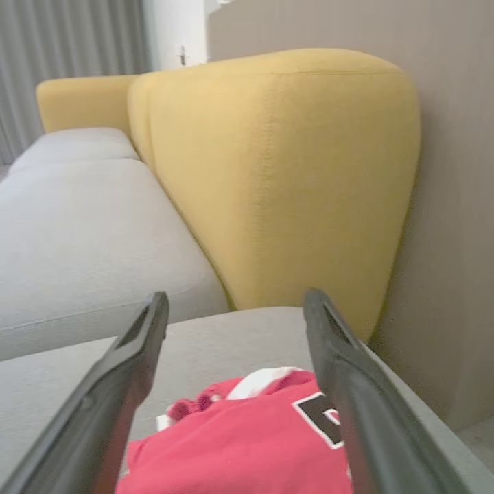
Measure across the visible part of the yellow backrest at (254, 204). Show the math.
True size ≈ 41.8 cm
Opposite edges: (231, 303), (292, 51)
Apparent size = √((292 − 231)² + (303 − 51)²) = 259 px
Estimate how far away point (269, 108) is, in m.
0.458
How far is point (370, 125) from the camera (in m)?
0.476
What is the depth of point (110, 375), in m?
0.076
